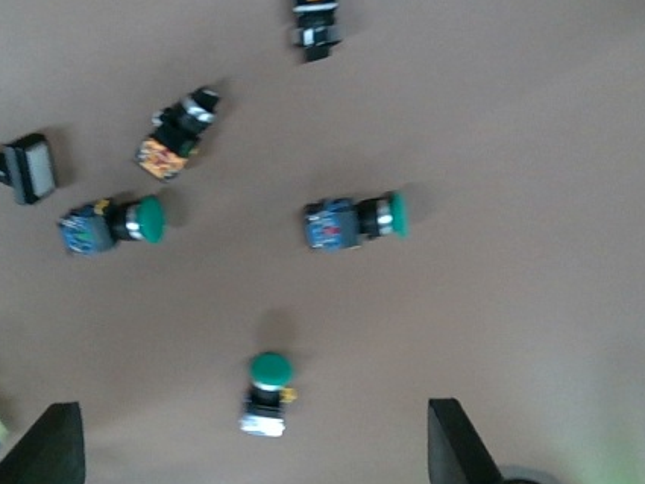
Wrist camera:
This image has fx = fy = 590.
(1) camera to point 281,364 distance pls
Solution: Roughly 54.0 centimetres from the viewpoint.
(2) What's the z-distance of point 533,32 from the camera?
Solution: Looks like 43.0 centimetres.
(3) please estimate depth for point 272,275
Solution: Estimated at 51.9 centimetres.
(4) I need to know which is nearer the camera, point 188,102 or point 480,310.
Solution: The nearer one is point 188,102.
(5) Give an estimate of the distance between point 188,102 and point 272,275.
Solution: That's roughly 17.1 centimetres.
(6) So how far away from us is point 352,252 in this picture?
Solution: Looks like 51.0 centimetres.
